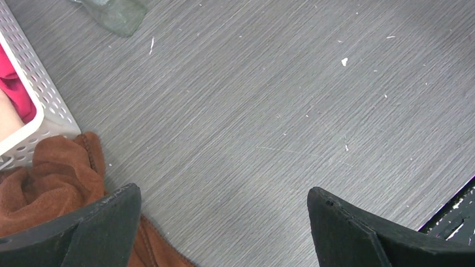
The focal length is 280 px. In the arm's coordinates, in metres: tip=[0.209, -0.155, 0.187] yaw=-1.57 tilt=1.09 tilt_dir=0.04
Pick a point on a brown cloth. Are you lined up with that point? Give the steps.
Brown cloth: pixel (57, 190)
Where the gripper would land if lowered straight down: (237, 205)
Error right in the picture ~ -0.167 m
Error up in the picture ~ 0.011 m
Picture right, in the arm's axes = (cos(yaw), sin(yaw)) = (cos(-1.57), sin(-1.57)) = (0.001, -1.000)
Picture up, in the arm's axes = (-sin(yaw), cos(yaw)) = (1.000, 0.001)
Move = error right * picture right + error up * picture up = -0.167 * (0.001, -1.000) + 0.011 * (1.000, 0.001) = (0.011, 0.167) m
Goal = tip + move = (0.209, -0.155) + (0.011, 0.167) = (0.220, 0.012) m
Distance to move = sqrt(0.011**2 + 0.167**2) = 0.167 m
Lined up (within 0.02 m)? 0.167 >= 0.02, so no
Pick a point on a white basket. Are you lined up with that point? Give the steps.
White basket: pixel (53, 122)
Where the gripper would land if lowered straight down: (237, 205)
Error right in the picture ~ -0.184 m
Error up in the picture ~ 0.081 m
Picture right, in the arm's axes = (cos(yaw), sin(yaw)) = (cos(-1.57), sin(-1.57)) = (0.001, -1.000)
Picture up, in the arm's axes = (-sin(yaw), cos(yaw)) = (1.000, 0.001)
Move = error right * picture right + error up * picture up = -0.184 * (0.001, -1.000) + 0.081 * (1.000, 0.001) = (0.081, 0.184) m
Goal = tip + move = (0.209, -0.155) + (0.081, 0.184) = (0.290, 0.029) m
Distance to move = sqrt(0.081**2 + 0.184**2) = 0.201 m
Lined up (within 0.02 m)? 0.201 >= 0.02, so no
